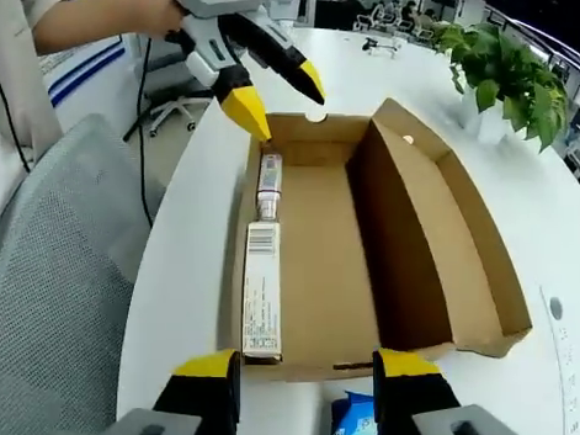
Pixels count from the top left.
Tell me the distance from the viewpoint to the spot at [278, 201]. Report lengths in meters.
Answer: 0.307 m.
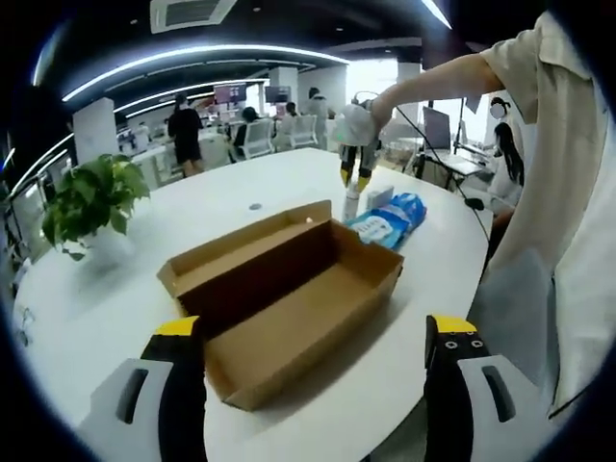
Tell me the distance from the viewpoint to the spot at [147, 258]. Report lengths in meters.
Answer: 0.386 m.
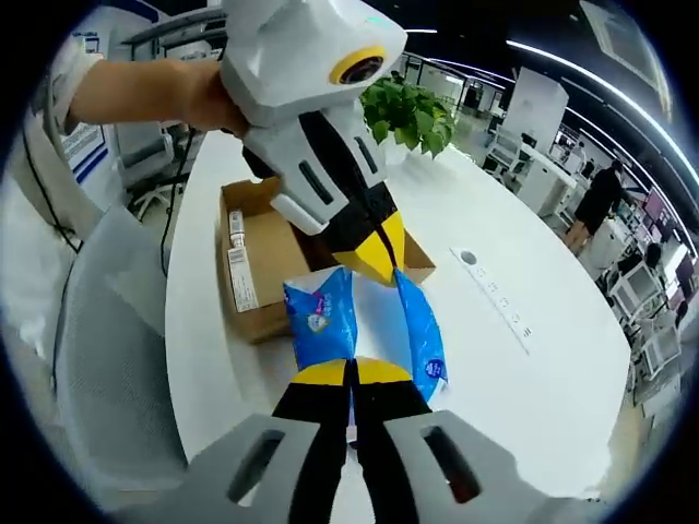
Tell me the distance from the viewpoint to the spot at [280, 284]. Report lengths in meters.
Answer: 0.356 m.
